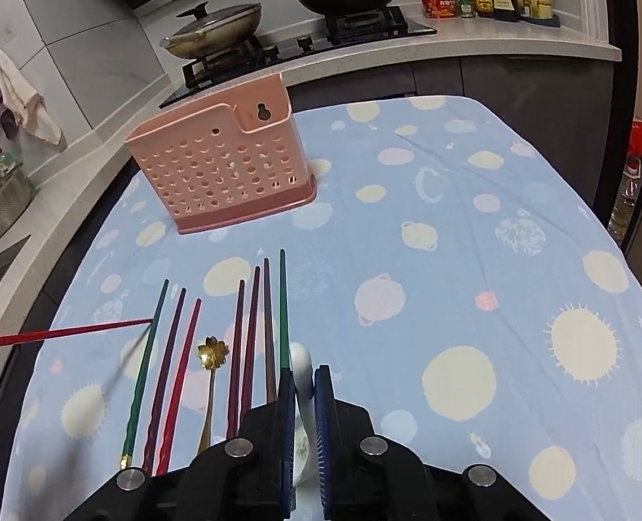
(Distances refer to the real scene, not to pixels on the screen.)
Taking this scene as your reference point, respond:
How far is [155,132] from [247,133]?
0.098 meters

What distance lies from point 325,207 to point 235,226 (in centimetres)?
11.1

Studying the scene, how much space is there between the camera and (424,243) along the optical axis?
12.21 inches

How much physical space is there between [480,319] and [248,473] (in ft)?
0.737

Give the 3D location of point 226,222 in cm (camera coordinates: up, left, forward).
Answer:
(4.7, 11.4, 41.1)

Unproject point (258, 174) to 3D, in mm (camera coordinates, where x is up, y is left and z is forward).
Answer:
(95, 67, 372)

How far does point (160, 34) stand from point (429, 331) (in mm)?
1430

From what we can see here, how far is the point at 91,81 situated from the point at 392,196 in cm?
93.8

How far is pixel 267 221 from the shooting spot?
39.6 cm

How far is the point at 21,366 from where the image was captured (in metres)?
0.346

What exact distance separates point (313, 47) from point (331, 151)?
0.545m

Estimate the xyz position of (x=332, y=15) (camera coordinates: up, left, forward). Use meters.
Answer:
(0.721, -0.042, 0.840)

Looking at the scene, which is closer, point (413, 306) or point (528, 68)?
point (413, 306)

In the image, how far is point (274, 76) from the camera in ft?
1.135

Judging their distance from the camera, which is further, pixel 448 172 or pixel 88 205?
pixel 88 205

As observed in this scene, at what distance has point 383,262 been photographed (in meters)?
0.306

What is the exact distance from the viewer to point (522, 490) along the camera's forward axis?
14.9cm

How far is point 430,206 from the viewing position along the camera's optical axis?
34.5 centimetres

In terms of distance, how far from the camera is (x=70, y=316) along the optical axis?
369mm

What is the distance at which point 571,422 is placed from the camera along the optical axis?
167 millimetres

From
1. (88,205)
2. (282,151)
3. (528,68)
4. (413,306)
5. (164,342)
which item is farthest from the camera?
(528,68)

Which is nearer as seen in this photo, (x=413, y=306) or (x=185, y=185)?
(x=413, y=306)

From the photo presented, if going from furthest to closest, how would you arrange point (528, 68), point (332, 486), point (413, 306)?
point (528, 68) → point (413, 306) → point (332, 486)
